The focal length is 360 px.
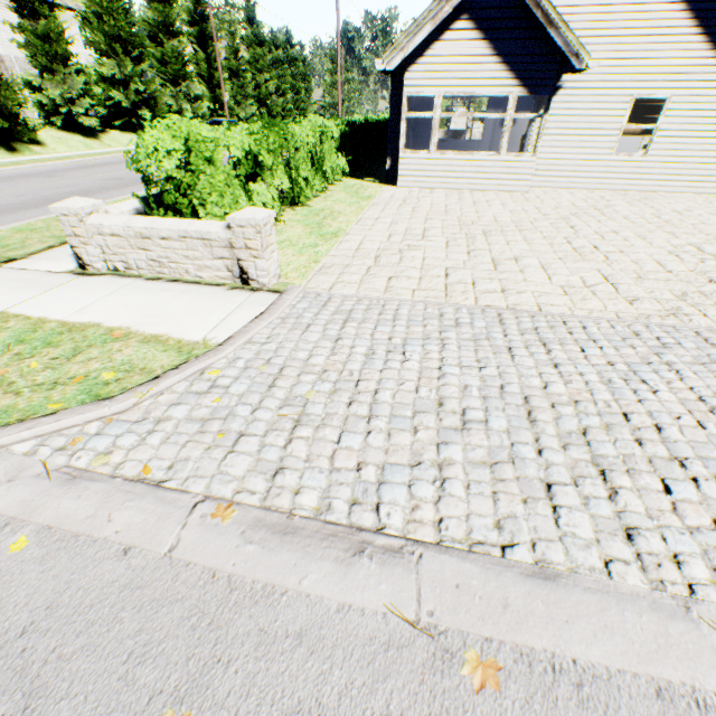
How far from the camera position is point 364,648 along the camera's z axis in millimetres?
1599

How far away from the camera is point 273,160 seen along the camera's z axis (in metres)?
7.30

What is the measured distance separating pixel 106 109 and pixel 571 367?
3329 centimetres

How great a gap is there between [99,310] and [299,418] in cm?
305

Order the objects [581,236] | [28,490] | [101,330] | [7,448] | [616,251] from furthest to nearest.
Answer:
[581,236] → [616,251] → [101,330] → [7,448] → [28,490]

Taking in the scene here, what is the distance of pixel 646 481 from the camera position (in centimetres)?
230

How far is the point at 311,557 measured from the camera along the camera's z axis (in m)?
1.92

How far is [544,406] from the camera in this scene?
2.87m

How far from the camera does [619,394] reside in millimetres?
3010

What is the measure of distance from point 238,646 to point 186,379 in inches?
84.7

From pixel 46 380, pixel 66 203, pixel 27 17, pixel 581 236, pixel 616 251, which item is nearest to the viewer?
pixel 46 380

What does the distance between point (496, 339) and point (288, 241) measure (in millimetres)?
4580

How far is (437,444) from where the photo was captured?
2561mm

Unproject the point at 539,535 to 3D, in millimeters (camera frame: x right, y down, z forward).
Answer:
(1029, 1003, 2025)

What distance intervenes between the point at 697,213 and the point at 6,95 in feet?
89.3

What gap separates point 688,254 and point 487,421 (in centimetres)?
649

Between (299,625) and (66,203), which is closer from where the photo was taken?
(299,625)

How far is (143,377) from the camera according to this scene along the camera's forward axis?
3088mm

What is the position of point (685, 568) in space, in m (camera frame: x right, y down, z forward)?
(1.72, 1.11, 1.88)

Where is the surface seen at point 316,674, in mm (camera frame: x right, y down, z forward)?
(-179, 1346, 1524)

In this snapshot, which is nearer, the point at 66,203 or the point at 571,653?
the point at 571,653

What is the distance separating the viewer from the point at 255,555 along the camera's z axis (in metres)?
1.93

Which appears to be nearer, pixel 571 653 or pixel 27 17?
pixel 571 653
